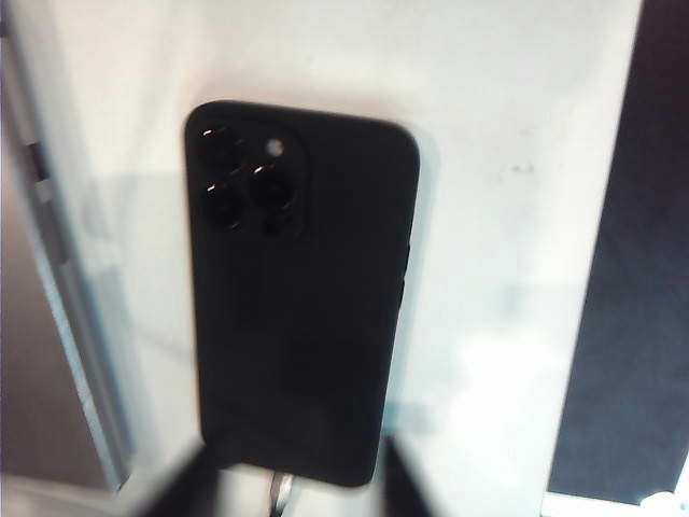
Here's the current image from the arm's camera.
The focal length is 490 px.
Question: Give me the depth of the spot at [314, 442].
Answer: 21.4 cm.

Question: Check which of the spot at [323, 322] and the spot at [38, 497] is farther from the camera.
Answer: The spot at [38, 497].

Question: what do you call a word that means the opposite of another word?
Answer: an antonym

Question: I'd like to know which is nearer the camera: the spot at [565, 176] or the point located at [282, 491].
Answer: The spot at [565, 176].

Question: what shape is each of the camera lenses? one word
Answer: round

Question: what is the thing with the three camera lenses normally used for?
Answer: calls, messages and photos

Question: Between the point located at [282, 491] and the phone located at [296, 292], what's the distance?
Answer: 12.4 cm.

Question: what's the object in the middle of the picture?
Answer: a black phone

